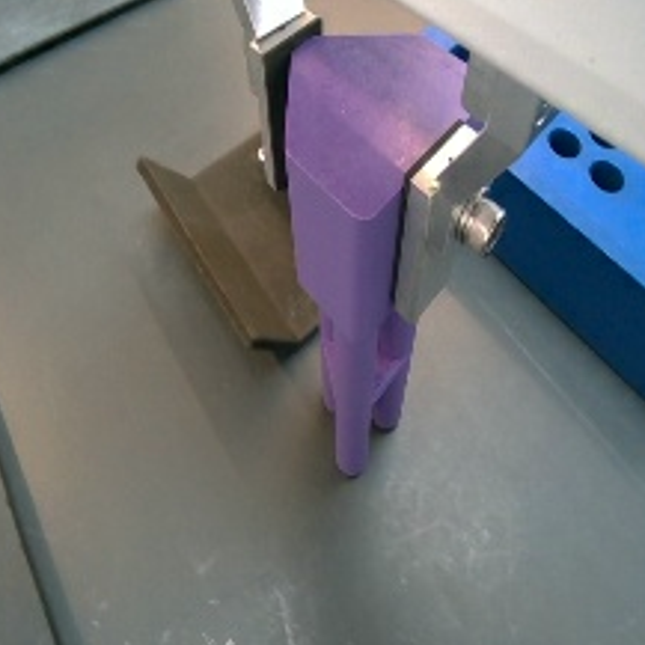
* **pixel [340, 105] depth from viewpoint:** 0.123 metres
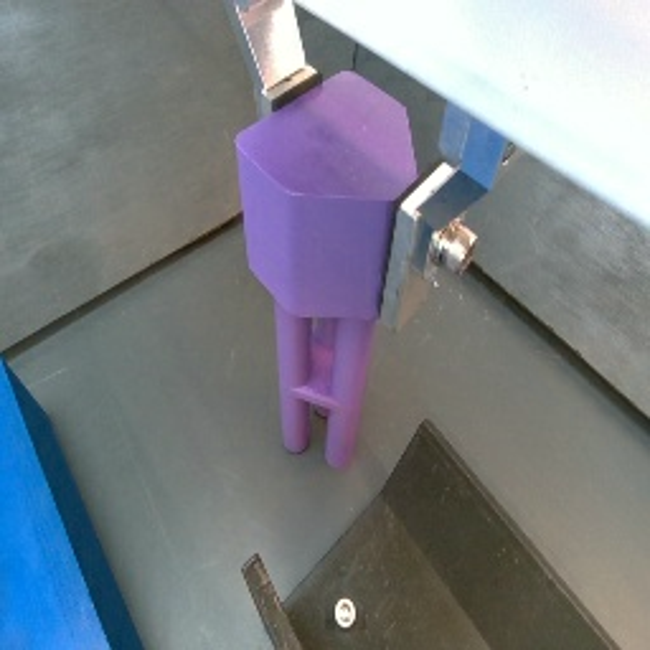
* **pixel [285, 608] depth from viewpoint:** 0.188 metres
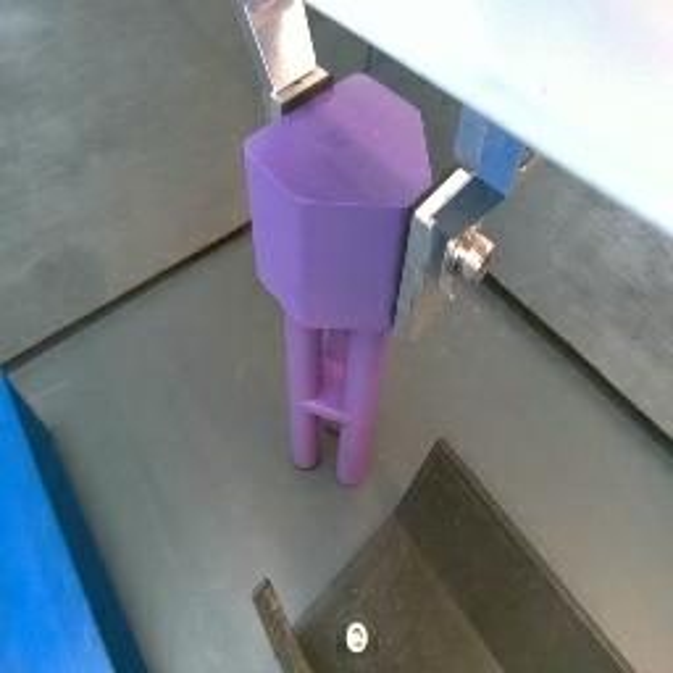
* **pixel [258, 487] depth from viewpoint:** 0.231 metres
